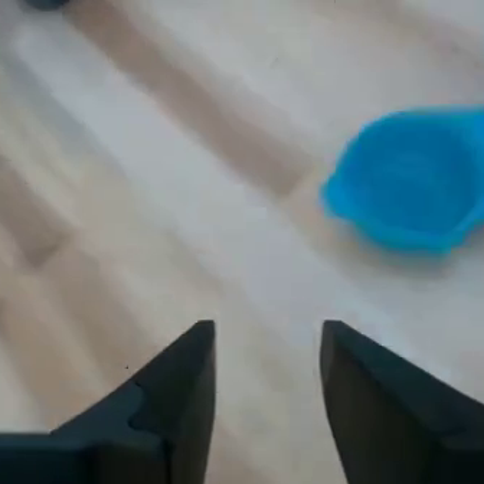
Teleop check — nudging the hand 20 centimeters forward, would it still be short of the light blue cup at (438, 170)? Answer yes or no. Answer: no
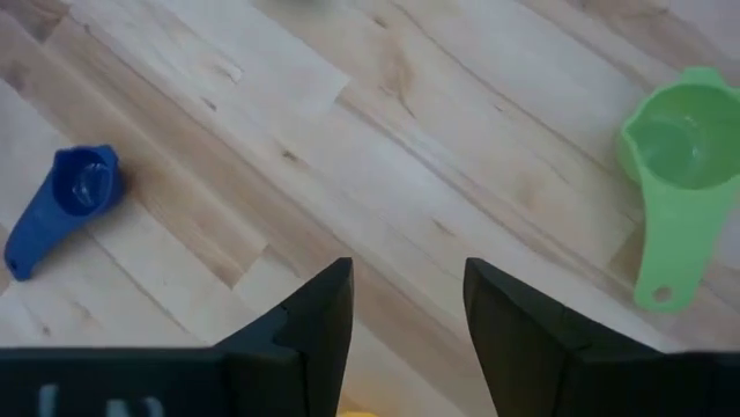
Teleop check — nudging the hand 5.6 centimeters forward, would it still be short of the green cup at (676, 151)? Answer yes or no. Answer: yes
